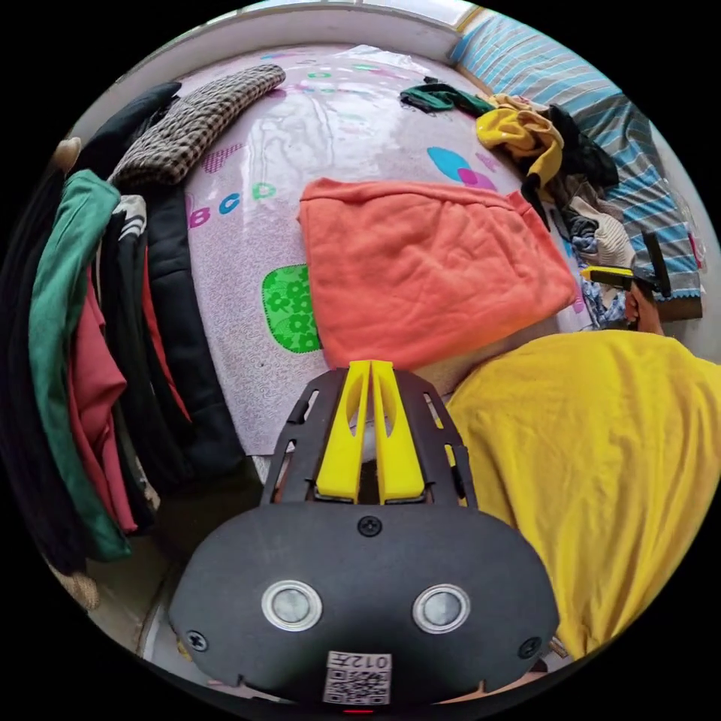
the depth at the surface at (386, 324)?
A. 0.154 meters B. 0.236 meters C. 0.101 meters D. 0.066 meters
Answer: B
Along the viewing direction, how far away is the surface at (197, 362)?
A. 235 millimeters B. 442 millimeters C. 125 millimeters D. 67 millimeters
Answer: A
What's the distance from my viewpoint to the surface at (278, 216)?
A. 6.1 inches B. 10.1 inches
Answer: B
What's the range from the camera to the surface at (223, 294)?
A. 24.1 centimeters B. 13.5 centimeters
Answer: A
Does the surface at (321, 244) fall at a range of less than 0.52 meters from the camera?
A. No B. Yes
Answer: B
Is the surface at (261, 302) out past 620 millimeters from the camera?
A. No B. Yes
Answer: A
